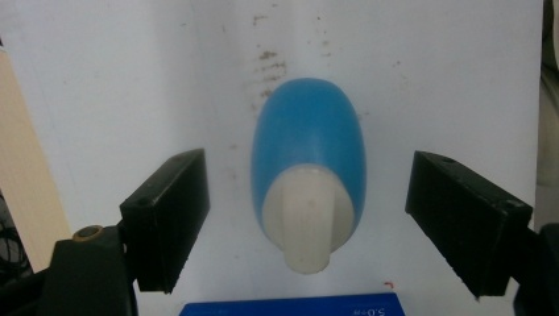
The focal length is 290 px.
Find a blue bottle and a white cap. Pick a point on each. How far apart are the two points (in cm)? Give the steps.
Blue bottle: pixel (310, 144), depth ≈ 11.4 cm
White cap: pixel (303, 228), depth ≈ 9.5 cm
Gap across the image ≈ 2.9 cm
Depth gap = 11.4 − 9.5 = 1.9 cm
Straight-line distance = √(gap across the image² + depth gap²) = √(2.9² + 1.9²) = 3.5 cm
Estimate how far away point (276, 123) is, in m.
0.123
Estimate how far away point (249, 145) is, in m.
0.290
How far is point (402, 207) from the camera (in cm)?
29.1
